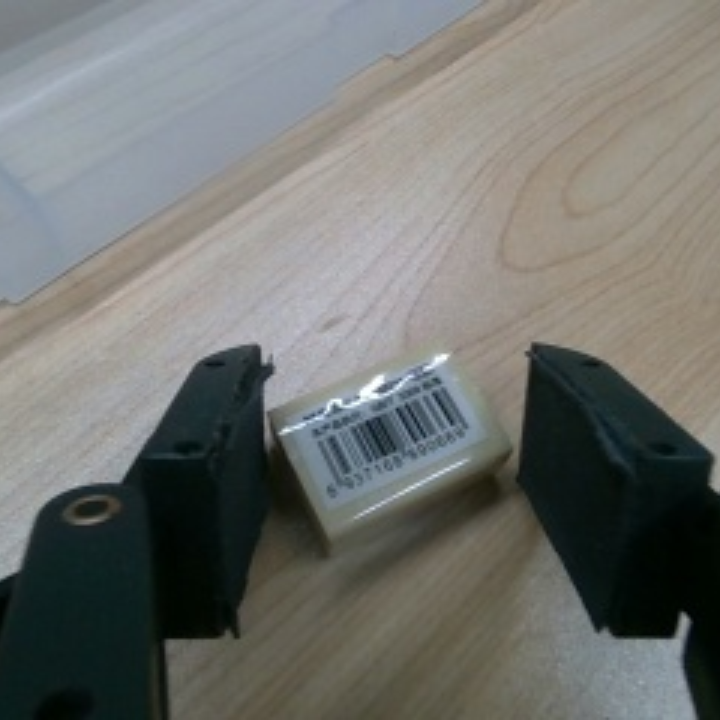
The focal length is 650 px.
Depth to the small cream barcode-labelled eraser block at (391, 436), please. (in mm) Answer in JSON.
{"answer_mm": 102}
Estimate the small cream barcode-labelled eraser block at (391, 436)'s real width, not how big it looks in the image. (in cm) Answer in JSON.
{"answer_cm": 3.0}
